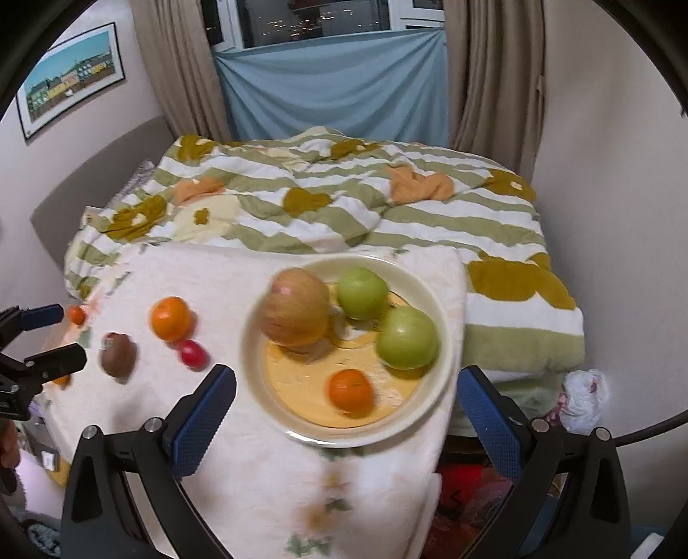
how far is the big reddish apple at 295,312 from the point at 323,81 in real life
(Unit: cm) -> Approximately 145.1 cm
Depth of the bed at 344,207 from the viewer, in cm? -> Approximately 63.8 cm
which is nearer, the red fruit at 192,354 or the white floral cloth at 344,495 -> The white floral cloth
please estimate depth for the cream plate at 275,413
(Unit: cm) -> Approximately 19.7 cm
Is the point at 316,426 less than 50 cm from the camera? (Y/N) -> Y
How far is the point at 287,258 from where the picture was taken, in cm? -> Approximately 36.3 cm
